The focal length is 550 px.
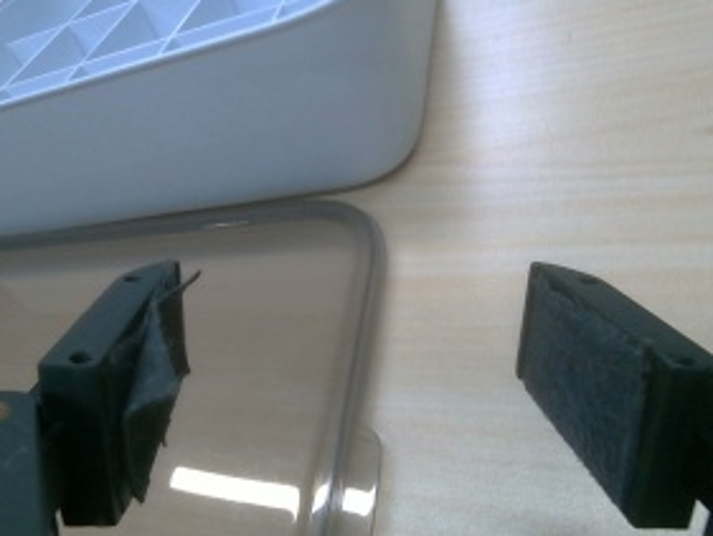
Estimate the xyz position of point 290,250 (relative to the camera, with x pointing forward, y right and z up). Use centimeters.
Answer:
(22.9, -2.8, 0.7)

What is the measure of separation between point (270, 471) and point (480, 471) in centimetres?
6.1

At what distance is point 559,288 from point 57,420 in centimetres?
7.8

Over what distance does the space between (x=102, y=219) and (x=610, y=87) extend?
0.249 m

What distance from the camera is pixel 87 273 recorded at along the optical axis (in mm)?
255

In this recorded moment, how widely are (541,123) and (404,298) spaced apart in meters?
0.102

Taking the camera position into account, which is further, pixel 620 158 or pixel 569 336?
pixel 620 158

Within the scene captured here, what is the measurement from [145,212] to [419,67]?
0.489 ft

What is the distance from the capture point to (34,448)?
0.057 metres

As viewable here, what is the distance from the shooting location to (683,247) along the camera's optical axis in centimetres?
18.3

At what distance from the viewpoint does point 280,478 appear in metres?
0.164

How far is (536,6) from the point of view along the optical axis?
0.302m

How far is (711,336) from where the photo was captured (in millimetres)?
162

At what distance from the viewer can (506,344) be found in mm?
176

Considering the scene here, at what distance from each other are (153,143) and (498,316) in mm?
158

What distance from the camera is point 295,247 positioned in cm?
22.8

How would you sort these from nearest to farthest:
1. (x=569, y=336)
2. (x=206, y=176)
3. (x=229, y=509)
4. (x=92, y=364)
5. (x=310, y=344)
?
(x=92, y=364) → (x=569, y=336) → (x=229, y=509) → (x=310, y=344) → (x=206, y=176)

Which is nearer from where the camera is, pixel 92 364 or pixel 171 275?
pixel 92 364

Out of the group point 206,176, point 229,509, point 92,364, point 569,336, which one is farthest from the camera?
point 206,176

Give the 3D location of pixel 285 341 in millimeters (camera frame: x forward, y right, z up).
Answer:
(198, -26, -27)

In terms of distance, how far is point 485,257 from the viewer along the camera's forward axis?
200 mm

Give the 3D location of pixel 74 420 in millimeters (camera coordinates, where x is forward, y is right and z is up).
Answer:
(66, -36, -19)

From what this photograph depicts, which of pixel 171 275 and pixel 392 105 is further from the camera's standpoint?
pixel 392 105
